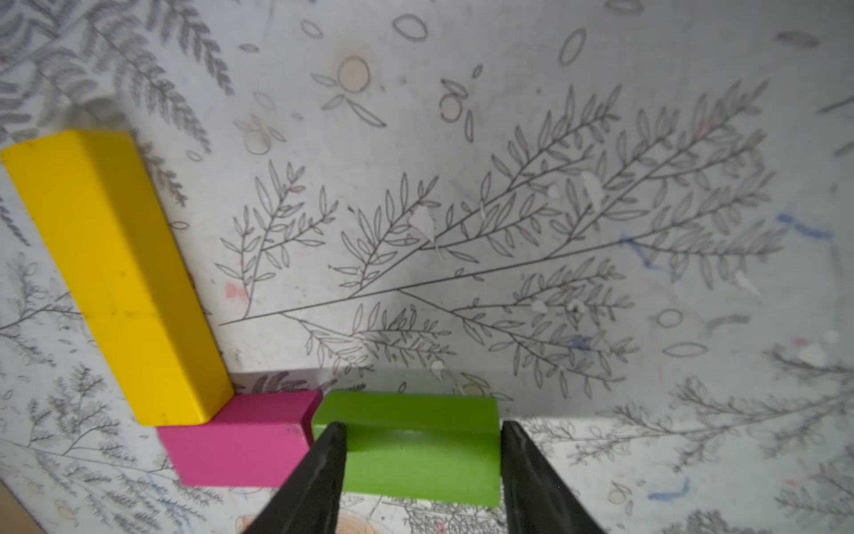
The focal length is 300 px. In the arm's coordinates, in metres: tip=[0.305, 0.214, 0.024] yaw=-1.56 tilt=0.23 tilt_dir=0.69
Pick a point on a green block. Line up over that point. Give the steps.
Green block: at (422, 442)
Spot straight below the gripper: (424, 437)
Error right in the picture ≈ -0.001 m
Error up in the picture ≈ 0.000 m
Picture right, in the arm's axes = (cos(yaw), sin(yaw)) = (cos(-1.56), sin(-1.56)) = (0.011, -1.000)
Picture up, in the arm's axes = (-sin(yaw), cos(yaw)) = (1.000, 0.011)
Move = error right × picture right + error up × picture up = -0.001 × (0.011, -1.000) + 0.000 × (1.000, 0.011) = (0.000, 0.001) m
Target = tip + move = (0.305, 0.214) + (0.000, 0.001) = (0.305, 0.215) m
Length of the move = √(0.000² + 0.001²) = 0.001 m
Lined up before the move (within 0.02 m)? 0.001 < 0.02, so yes
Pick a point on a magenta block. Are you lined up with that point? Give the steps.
Magenta block: at (247, 449)
Spot straight below the gripper: (424, 437)
Error right in the picture ≈ -0.063 m
Error up in the picture ≈ -0.012 m
Picture right, in the arm's axes = (cos(yaw), sin(yaw)) = (cos(-1.56), sin(-1.56)) = (0.011, -1.000)
Picture up, in the arm's axes = (-sin(yaw), cos(yaw)) = (1.000, 0.011)
Move = error right × picture right + error up × picture up = -0.063 × (0.011, -1.000) + (-0.012) × (1.000, 0.011) = (-0.013, 0.063) m
Target = tip + move = (0.305, 0.214) + (-0.013, 0.063) = (0.292, 0.277) m
Length of the move = √((-0.013)² + 0.063²) = 0.064 m
Lined up (within 0.02 m)? 0.064 ≥ 0.02, so no
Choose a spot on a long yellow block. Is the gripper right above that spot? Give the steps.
Long yellow block: at (78, 173)
Spot straight below the gripper: (424, 437)
Error right in the picture ≈ -0.094 m
Error up in the picture ≈ 0.075 m
Picture right, in the arm's axes = (cos(yaw), sin(yaw)) = (cos(-1.56), sin(-1.56)) = (0.011, -1.000)
Picture up, in the arm's axes = (-sin(yaw), cos(yaw)) = (1.000, 0.011)
Move = error right × picture right + error up × picture up = -0.094 × (0.011, -1.000) + 0.075 × (1.000, 0.011) = (0.074, 0.095) m
Target = tip + move = (0.305, 0.214) + (0.074, 0.095) = (0.379, 0.309) m
Length of the move = √(0.074² + 0.095²) = 0.120 m
Lined up (within 0.02 m)? 0.120 ≥ 0.02, so no
